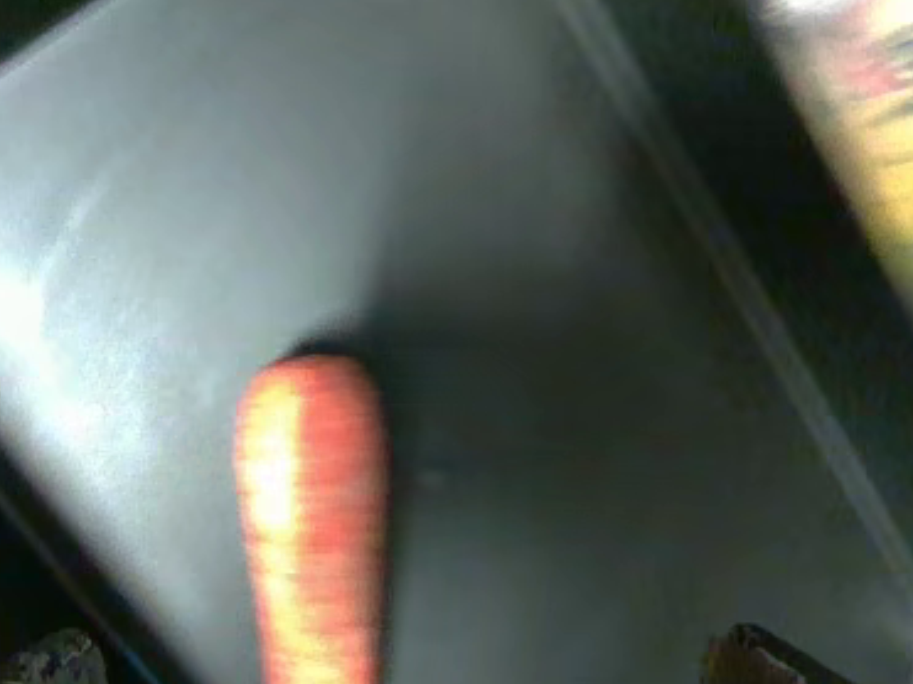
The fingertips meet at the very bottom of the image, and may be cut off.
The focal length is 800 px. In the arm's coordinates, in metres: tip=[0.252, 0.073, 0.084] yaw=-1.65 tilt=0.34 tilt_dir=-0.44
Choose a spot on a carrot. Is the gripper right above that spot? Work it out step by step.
Carrot: pixel (308, 586)
Going straight down, the gripper lands at: (352, 504)
Gap right in the image ≈ -0.010 m
Gap up in the image ≈ -0.017 m
Image right, in the arm's axes = (cos(yaw), sin(yaw)) = (cos(-1.65), sin(-1.65)) = (-0.079, -0.997)
Image up, in the arm's axes = (-sin(yaw), cos(yaw)) = (0.997, -0.079)
Move = gap right × image right + gap up × image up = -0.010 × (-0.079, -0.997) + (-0.017) × (0.997, -0.079) = (-0.016, 0.011) m
Goal = tip + move = (0.252, 0.073) + (-0.016, 0.011) = (0.236, 0.084) m
Distance to move = √((-0.016)² + 0.011²) = 0.019 m
Lined up (within 0.02 m)? 0.019 < 0.02, so yes
